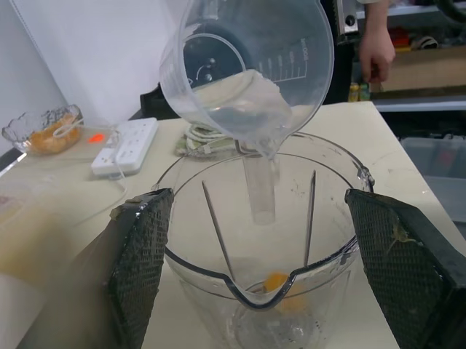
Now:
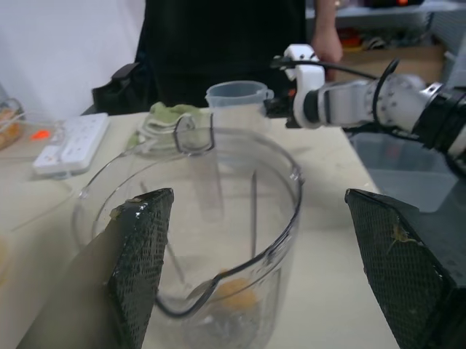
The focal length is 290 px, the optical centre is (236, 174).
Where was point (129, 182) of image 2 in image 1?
[190, 182]
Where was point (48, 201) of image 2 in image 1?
[104, 200]
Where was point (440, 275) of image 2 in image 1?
on the gripper
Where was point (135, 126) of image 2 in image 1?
[182, 130]
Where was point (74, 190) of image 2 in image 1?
[127, 189]
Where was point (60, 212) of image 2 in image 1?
hidden
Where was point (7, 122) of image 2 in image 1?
[69, 127]
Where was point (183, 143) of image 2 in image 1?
[241, 145]
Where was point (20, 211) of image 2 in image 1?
[80, 208]
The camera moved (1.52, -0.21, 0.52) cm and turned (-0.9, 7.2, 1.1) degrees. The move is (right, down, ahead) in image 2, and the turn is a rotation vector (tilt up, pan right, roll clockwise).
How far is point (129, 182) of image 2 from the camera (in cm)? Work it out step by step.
In image 1: (190, 182)
Lens distortion: small
Without the rotation = (190, 182) rotated by (0.9, -7.2, -1.1) degrees = (152, 179)
Disparity in x = 152 − 129 = 23 px
Pixels from centre = 152 − 236 = -84 px
Depth = (focal length × move right − pixels from centre × move ahead) / disparity = (290 × 1.52 − (-84) × 0.52) / 23 = (440.8 − (-43.68)) / 23 = 484.48 / 23 = 21.1 cm
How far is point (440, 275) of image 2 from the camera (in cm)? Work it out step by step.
In image 1: it moves with the camera, so can't triangulate
Depth ≈ 5.7 cm
